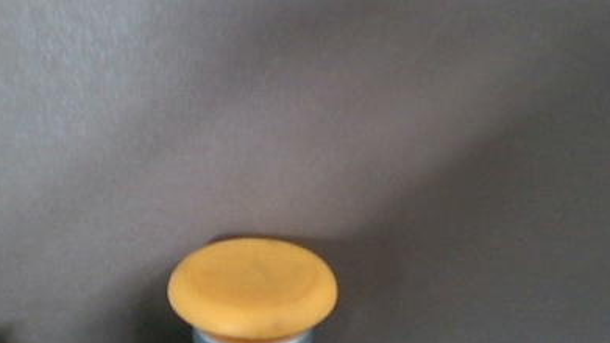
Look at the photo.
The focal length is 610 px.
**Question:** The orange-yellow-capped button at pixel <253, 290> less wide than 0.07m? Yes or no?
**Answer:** Yes

